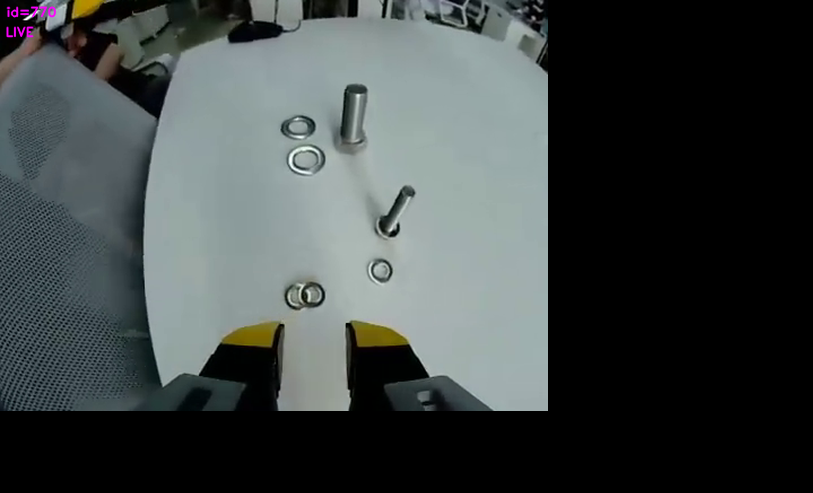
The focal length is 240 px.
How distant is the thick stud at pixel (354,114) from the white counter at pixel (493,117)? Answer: 0.256 meters
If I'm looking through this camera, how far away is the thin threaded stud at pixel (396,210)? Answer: 0.143 meters
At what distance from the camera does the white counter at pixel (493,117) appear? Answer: 0.219 meters
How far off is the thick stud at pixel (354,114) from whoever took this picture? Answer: 0.183 meters
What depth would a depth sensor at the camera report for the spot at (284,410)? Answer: 0.123 meters
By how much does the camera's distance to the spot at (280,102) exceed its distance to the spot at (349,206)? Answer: 0.082 meters
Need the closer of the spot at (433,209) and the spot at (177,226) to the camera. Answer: The spot at (433,209)
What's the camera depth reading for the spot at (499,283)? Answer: 0.128 meters
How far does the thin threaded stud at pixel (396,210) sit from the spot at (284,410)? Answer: 0.164 meters
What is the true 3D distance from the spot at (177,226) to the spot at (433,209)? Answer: 0.234 meters
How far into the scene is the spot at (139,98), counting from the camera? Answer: 0.706 meters
